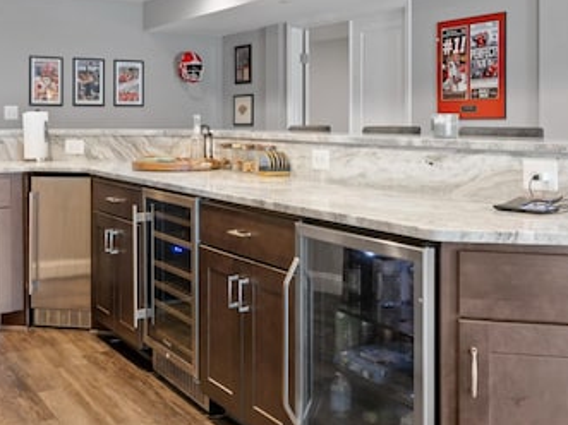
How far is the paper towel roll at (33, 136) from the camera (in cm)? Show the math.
Edge pixels: (35, 110), (35, 161)
Physical size ≈ 33.6 cm
Apparent size = 161 - 110 = 51 px
Focal length ≈ 730 px
Depth = focal length × physical size / apparent size = 730 × 33.6 / 51 = 480.9 cm
